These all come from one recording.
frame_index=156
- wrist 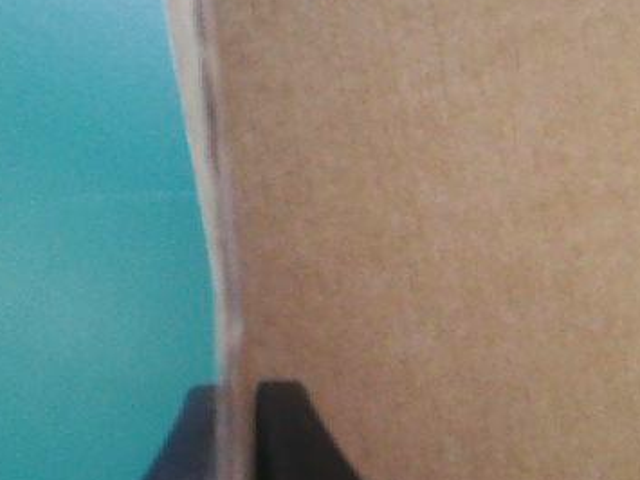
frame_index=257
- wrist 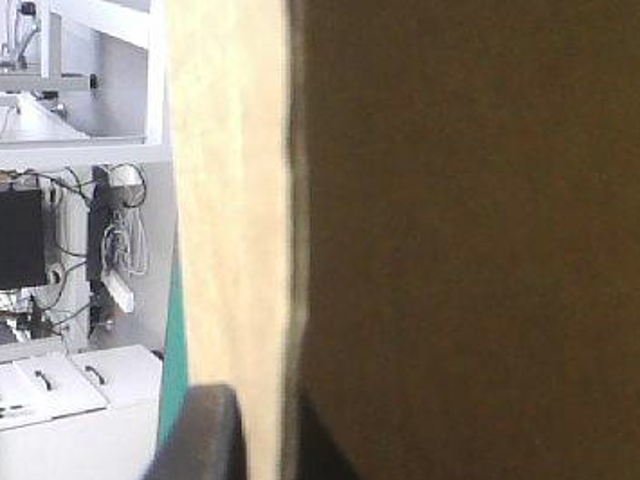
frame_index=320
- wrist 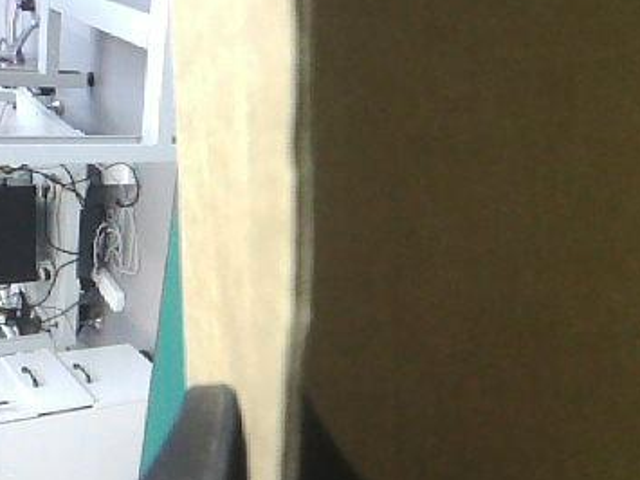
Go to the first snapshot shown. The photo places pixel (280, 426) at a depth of 10.2 cm.
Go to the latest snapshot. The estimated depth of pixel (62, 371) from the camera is 279.7 cm.
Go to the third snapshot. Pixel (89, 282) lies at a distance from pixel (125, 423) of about 58.1 cm.
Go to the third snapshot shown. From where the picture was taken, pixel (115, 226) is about 297.5 cm away.
